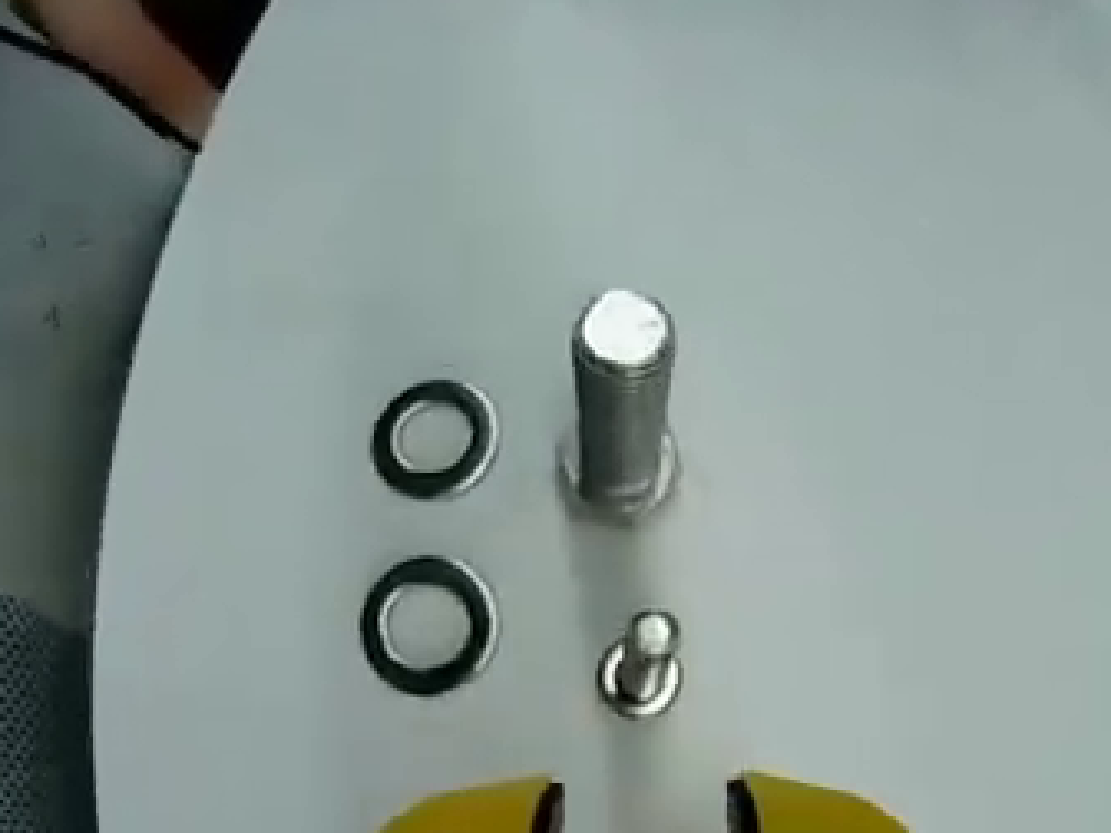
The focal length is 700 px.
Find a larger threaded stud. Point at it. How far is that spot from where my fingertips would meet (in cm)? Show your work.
Where the fingertips would meet: pixel (675, 759), depth ~ 12.8 cm
Larger threaded stud: pixel (626, 391), depth ~ 12.9 cm
Ahead = object depth - fingertip depth = 12.9 - 12.8 = 0.1 cm
Right of the fingertips ~ -1.0 cm
Down from the fingertips ~ -7.1 cm
Straight-line distance = sqrt(ahead**2 + right**2 + down**2) = sqrt(0.1**2 + (-1.0)**2 + (-7.1)**2) = 7.2 cm
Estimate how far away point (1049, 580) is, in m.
0.173
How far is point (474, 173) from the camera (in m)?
0.235
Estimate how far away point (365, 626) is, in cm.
16.6
